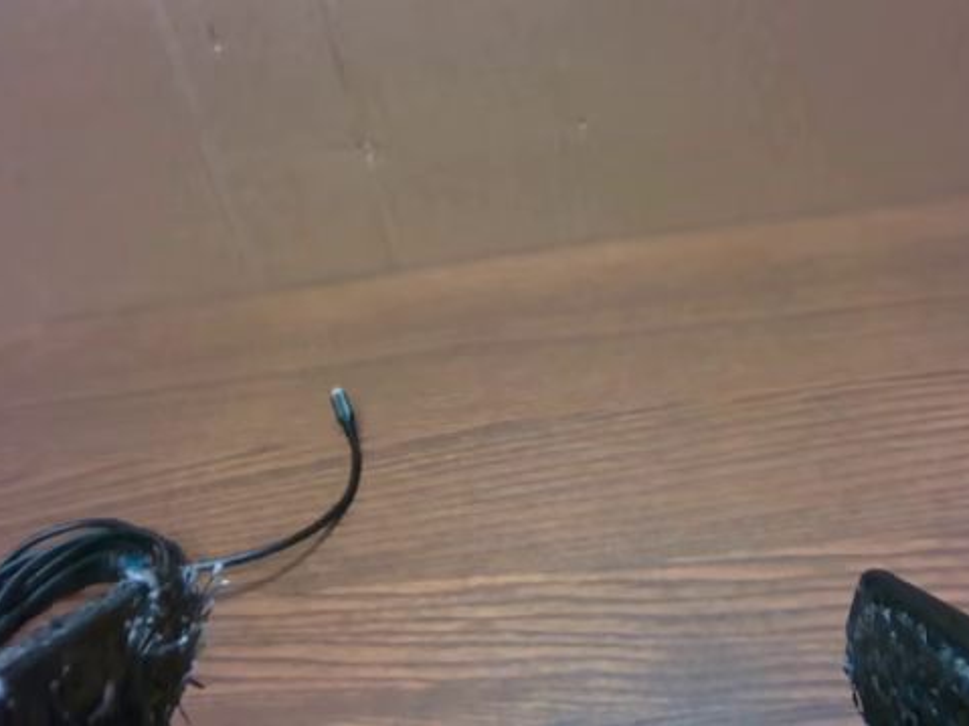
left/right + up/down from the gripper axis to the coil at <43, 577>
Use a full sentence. Move the gripper 10.2 inches to the left and 6.9 inches down.
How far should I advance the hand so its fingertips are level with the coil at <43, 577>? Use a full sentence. Depth-wise, along the approach, the coil at <43, 577> lies in front of the fingers by 7.5 inches.
